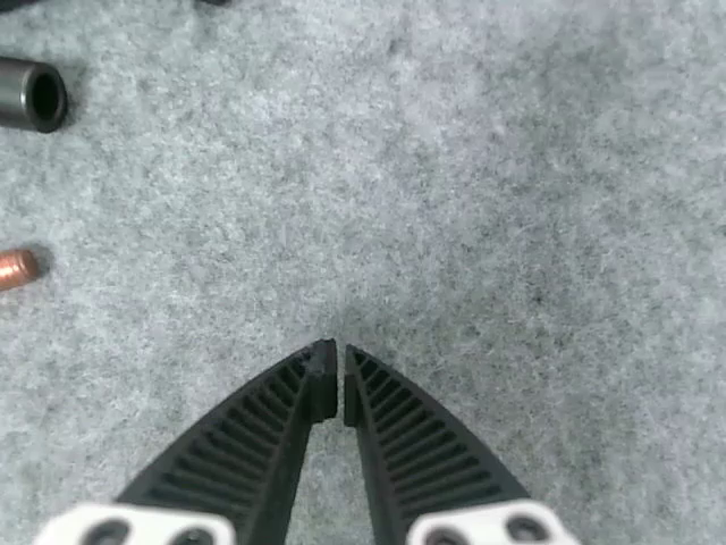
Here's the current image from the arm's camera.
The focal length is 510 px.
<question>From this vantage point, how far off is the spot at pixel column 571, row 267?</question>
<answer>14.0 centimetres</answer>
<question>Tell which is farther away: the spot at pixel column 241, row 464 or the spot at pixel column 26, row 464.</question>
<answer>the spot at pixel column 26, row 464</answer>
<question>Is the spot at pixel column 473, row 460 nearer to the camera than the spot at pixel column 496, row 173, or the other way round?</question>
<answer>the spot at pixel column 473, row 460</answer>
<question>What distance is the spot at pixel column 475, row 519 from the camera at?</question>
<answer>7.4 centimetres</answer>
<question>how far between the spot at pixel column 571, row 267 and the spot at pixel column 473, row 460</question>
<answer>7.0 centimetres</answer>
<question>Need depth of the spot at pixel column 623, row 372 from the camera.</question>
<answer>13.7 centimetres</answer>
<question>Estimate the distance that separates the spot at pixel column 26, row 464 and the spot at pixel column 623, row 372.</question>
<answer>15.7 centimetres</answer>
